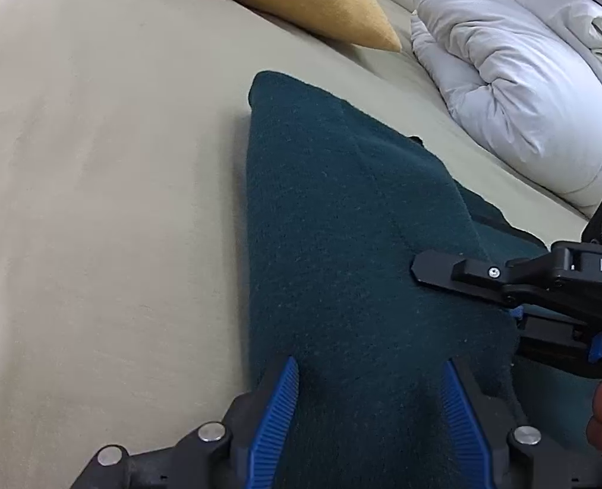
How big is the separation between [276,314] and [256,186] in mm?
67

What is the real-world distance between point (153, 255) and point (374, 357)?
0.328ft

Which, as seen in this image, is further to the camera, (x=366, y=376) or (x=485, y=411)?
(x=366, y=376)

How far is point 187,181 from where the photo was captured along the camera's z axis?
184mm

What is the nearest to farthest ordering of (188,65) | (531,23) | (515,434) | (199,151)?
(515,434), (199,151), (188,65), (531,23)

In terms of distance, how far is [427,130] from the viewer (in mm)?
415

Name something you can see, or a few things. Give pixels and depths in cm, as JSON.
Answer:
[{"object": "beige bed sheet", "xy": [58, 190], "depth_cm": 14.1}]

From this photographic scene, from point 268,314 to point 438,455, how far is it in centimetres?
8.6

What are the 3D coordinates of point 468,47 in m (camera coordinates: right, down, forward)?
(0.283, -0.363, 0.541)

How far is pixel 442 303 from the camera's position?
0.505 ft

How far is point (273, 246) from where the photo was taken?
6.23 inches

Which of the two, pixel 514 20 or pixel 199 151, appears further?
pixel 514 20

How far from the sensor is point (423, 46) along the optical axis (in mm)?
726

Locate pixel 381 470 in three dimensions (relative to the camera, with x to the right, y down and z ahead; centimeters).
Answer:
(2.6, 8.0, 10.9)

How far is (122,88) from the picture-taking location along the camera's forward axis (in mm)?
203

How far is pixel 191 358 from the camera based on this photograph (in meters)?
0.13

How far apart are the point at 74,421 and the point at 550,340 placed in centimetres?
21.0

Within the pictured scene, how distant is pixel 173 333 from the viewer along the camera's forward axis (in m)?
0.13
